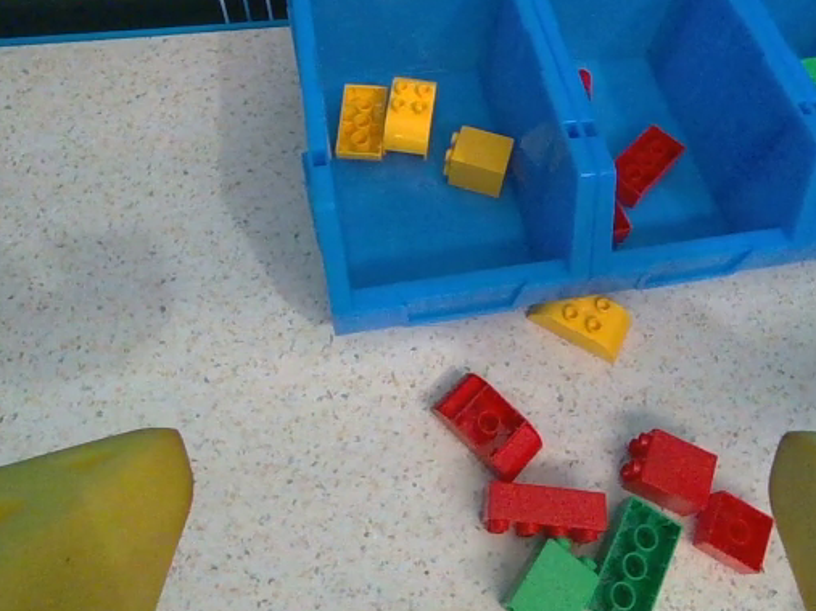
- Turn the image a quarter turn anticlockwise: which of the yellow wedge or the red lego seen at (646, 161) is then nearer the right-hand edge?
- The yellow wedge.
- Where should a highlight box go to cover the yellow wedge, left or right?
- Right.
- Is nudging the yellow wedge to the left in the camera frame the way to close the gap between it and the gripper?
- Yes.
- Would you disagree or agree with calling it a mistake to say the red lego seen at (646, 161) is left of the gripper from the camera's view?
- Agree.
